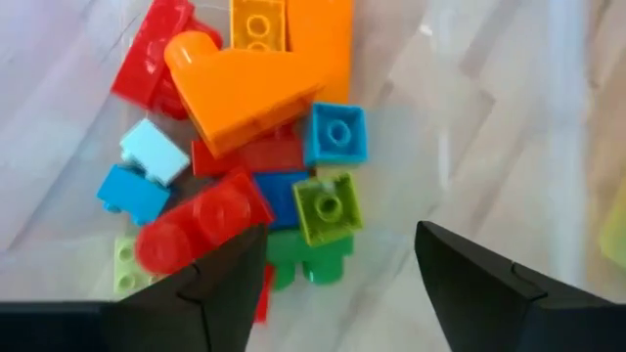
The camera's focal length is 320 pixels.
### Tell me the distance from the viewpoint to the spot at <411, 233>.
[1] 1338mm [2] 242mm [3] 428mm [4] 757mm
2

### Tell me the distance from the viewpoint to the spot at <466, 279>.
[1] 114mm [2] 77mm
2

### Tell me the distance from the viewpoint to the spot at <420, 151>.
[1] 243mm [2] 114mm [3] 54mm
1

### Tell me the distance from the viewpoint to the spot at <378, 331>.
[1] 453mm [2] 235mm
2

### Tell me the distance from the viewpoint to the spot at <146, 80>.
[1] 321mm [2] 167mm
2

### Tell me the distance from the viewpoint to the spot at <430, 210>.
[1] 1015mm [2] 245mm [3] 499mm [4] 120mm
2

